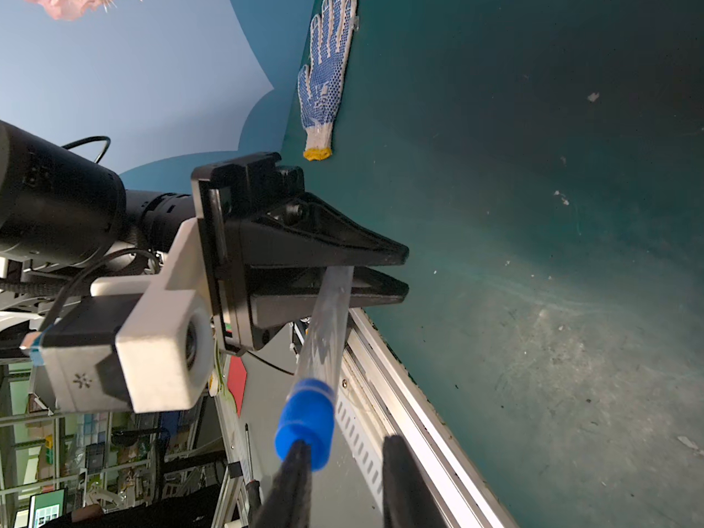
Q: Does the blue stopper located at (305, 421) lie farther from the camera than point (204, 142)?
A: No
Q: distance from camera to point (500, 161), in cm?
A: Around 29.1 centimeters
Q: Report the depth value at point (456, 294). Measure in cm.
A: Around 32.3 centimeters
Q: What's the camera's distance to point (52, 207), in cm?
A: Around 17.5 centimeters
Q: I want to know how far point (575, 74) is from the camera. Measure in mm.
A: Around 246 millimeters
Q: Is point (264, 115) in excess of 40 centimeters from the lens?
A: Yes
